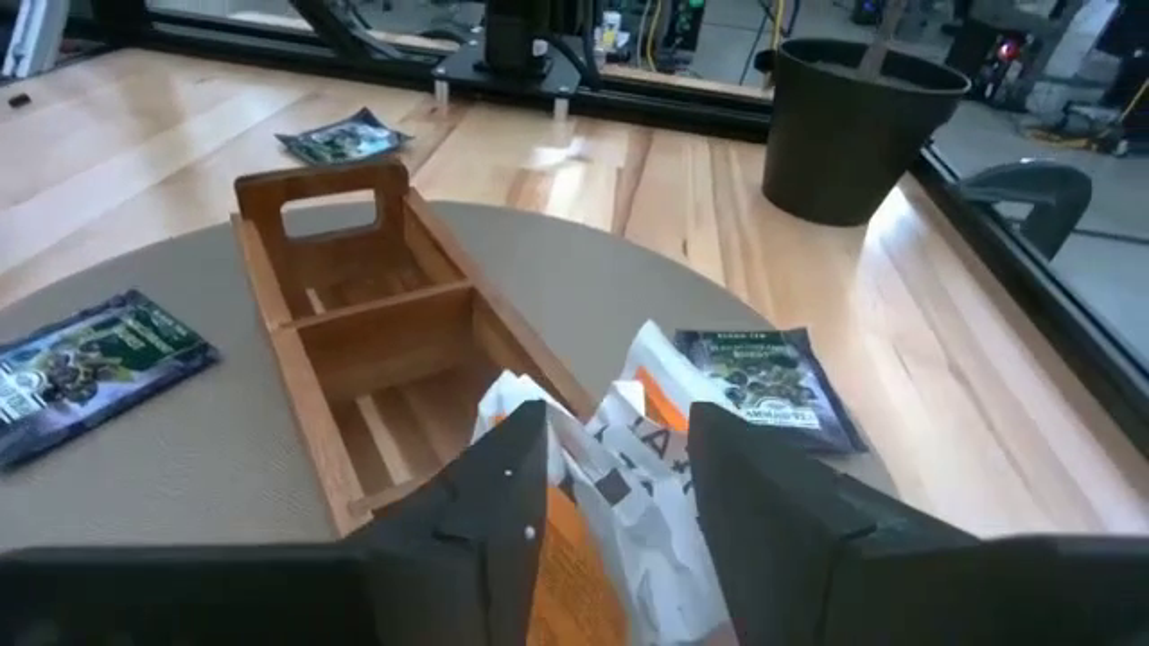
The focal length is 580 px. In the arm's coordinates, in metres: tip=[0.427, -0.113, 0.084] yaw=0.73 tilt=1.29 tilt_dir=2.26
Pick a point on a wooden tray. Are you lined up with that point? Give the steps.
Wooden tray: at (397, 332)
Where the gripper would land if it went straight down: (611, 480)
Gap right in the image ≈ -0.066 m
Gap up in the image ≈ 0.091 m
Image right, in the arm's axes = (cos(yaw), sin(yaw)) = (cos(0.73), sin(0.73)) = (0.745, 0.667)
Image up, in the arm's axes = (-sin(yaw), cos(yaw)) = (-0.667, 0.745)
Move = gap right · image right + gap up · image up = -0.066 · (0.745, 0.667) + 0.091 · (-0.667, 0.745) = (-0.110, 0.024) m
Goal = tip + move = (0.427, -0.113) + (-0.110, 0.024) = (0.317, -0.089) m
Length of the move = √((-0.110)² + 0.024²) = 0.113 m
Lined up (within 0.02 m)? 0.113 ≥ 0.02, so no
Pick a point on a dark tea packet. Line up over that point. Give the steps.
Dark tea packet: at (760, 365)
Where the gripper would land if it went straight down: (611, 480)
Gap right in the image ≈ 0.089 m
Gap up in the image ≈ 0.128 m
Image right, in the arm's axes = (cos(yaw), sin(yaw)) = (cos(0.73), sin(0.73)) = (0.745, 0.667)
Image up, in the arm's axes = (-sin(yaw), cos(yaw)) = (-0.667, 0.745)
Move = gap right · image right + gap up · image up = 0.089 · (0.745, 0.667) + 0.128 · (-0.667, 0.745) = (-0.019, 0.155) m
Goal = tip + move = (0.427, -0.113) + (-0.019, 0.155) = (0.408, 0.042) m
Length of the move = √((-0.019)² + 0.155²) = 0.156 m
Lined up already (within 0.02 m)? 0.156 ≥ 0.02, so no
